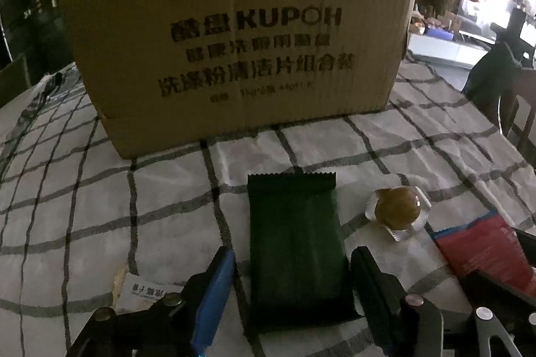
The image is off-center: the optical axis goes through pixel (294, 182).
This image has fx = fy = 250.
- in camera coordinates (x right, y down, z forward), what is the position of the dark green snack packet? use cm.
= (0.4, 4.4, 10.8)
